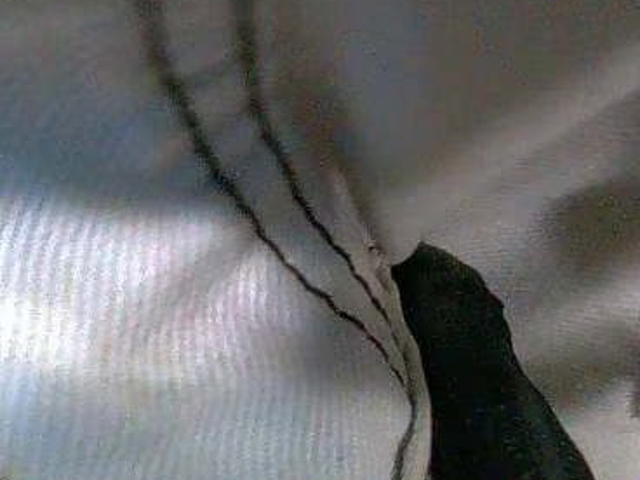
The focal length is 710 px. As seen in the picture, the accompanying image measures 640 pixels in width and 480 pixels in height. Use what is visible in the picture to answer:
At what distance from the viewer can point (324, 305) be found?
6.6 centimetres

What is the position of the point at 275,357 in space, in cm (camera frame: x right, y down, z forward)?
(-0.4, 1.0, 6.2)

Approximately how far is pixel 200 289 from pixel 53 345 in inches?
0.51

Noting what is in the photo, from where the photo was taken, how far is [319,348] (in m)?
0.064

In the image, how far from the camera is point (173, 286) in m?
0.060

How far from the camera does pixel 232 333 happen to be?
0.202 ft

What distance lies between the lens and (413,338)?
7.2 cm

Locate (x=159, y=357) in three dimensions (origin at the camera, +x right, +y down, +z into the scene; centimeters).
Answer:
(-1.4, 1.0, 6.2)

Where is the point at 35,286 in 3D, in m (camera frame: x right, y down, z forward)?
(-0.023, 0.004, 0.057)

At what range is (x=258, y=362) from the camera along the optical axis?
61 mm

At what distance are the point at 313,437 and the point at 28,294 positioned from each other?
2.7cm

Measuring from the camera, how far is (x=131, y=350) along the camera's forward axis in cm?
6.0

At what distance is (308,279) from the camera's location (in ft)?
0.218

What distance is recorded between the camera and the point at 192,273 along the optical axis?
0.061 meters
